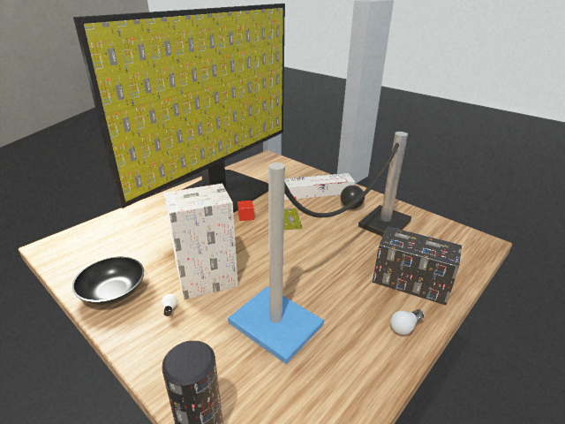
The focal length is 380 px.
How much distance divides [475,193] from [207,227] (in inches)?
100.16

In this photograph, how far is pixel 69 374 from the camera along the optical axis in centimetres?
141.1

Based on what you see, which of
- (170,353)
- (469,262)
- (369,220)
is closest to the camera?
(170,353)

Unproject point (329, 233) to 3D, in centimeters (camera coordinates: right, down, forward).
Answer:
(10.1, 4.6, 80.8)

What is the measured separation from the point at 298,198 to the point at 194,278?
1.270 ft

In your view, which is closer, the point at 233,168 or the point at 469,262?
the point at 469,262

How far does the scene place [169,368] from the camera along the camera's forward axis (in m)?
0.37

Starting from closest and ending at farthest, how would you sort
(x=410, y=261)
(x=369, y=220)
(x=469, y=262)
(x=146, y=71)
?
(x=410, y=261)
(x=146, y=71)
(x=469, y=262)
(x=369, y=220)

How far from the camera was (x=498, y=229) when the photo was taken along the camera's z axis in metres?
2.27

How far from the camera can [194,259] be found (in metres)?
0.60

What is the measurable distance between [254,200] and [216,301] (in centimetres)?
34.4

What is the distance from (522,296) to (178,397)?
189.2 centimetres

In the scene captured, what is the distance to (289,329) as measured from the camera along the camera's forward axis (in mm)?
567

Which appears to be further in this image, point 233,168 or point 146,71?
point 233,168

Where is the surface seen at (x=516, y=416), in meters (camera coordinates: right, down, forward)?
(0.801, 0.698, 1.297)

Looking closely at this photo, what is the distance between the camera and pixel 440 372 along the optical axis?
1439 millimetres

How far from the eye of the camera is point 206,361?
14.96 inches

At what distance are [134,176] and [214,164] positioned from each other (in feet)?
0.70

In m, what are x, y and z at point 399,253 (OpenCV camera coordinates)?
(0.193, 0.068, 0.625)

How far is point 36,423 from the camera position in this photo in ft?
4.12

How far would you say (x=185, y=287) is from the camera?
0.62m

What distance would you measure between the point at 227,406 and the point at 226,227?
0.25 m

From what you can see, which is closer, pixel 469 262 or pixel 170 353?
pixel 170 353
